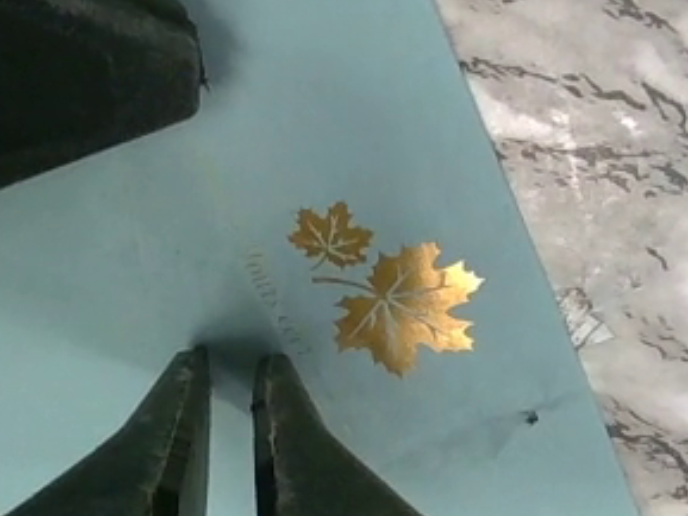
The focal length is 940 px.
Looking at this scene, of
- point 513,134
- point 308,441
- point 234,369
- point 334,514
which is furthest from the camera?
point 234,369

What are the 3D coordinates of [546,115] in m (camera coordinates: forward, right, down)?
(0.127, 0.027, -0.019)

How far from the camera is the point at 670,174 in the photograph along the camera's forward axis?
0.13 metres

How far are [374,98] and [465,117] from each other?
0.01m

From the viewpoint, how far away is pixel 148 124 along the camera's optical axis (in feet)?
0.38

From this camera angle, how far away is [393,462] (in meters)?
0.16

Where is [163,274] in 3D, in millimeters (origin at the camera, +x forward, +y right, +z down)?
(142, -28, 3)

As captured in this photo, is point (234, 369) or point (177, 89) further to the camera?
point (234, 369)

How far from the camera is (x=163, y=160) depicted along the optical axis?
13.2 cm

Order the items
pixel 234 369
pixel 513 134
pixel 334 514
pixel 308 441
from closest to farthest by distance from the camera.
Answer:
pixel 334 514 < pixel 308 441 < pixel 513 134 < pixel 234 369

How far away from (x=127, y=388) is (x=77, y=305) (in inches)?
0.70

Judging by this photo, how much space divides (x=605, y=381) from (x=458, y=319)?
0.03 metres

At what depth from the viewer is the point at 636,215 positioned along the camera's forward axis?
13.4 cm

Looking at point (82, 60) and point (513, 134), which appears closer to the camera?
point (82, 60)

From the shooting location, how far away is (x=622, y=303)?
0.14 metres

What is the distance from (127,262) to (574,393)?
7.3 centimetres

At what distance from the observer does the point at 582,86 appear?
124 mm

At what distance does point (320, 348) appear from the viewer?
0.482 ft

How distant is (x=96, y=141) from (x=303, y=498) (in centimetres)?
5.1

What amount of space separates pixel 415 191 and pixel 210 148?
29 mm

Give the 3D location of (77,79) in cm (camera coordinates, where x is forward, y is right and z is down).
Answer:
(10.3, -3.0, -2.0)

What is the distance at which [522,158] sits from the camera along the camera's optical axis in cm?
13.0

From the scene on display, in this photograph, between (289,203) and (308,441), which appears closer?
(308,441)
